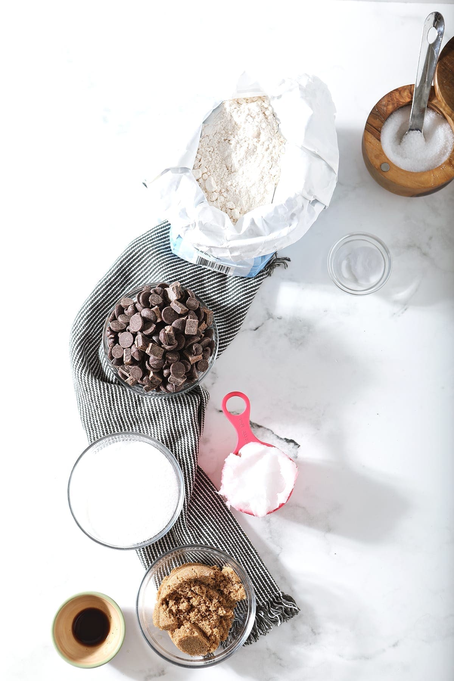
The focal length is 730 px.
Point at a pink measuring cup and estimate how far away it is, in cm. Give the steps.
Position in the image: (245, 433)
Edge pixels: (230, 392), (274, 512)
Apparent size = √((274 − 230)² + (512 − 392)²) = 128 px
Physical size ≈ 12.3 cm
Distance = focal length × physical size / apparent size = 730 × 12.3 / 128 = 70.1 cm
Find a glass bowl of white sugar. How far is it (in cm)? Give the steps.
Position in the image: (125, 491)
Edge pixels: (90, 537), (160, 443)
Apparent size = √((160 − 90)² + (537 − 443)²) = 117 px
Physical size ≈ 10.8 cm
Distance = focal length × physical size / apparent size = 730 × 10.8 / 117 = 67.4 cm
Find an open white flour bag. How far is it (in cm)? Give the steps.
Position in the image: (290, 190)
Edge pixels: (184, 258), (332, 101)
Apparent size = √((332 − 184)² + (258 − 101)²) = 216 px
Physical size ≈ 19.1 cm
Distance = focal length × physical size / apparent size = 730 × 19.1 / 216 = 64.6 cm
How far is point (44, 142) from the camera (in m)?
0.742
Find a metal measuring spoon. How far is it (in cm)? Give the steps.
Position in the image: (425, 70)
Edge pixels: (412, 131), (436, 11)
Apparent size = √((436 − 412)² + (131 − 11)²) = 122 px
Physical size ≈ 11.3 cm
Distance = focal length × physical size / apparent size = 730 × 11.3 / 122 = 67.6 cm
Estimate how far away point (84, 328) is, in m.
0.708
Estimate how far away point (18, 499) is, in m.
0.733
